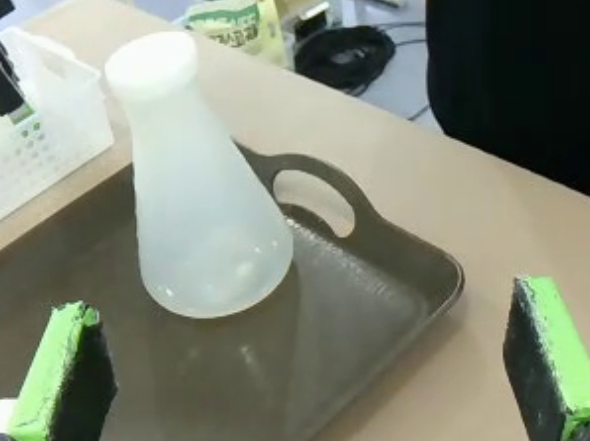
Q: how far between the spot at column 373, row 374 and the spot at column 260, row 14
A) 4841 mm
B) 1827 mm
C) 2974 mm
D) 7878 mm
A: B
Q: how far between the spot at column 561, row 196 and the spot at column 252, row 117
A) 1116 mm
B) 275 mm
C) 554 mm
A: B
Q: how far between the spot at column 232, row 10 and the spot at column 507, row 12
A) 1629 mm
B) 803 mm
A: A
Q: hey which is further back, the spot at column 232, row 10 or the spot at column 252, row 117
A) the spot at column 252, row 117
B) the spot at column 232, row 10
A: B
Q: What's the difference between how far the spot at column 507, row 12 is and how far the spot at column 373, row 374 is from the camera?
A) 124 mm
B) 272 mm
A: A
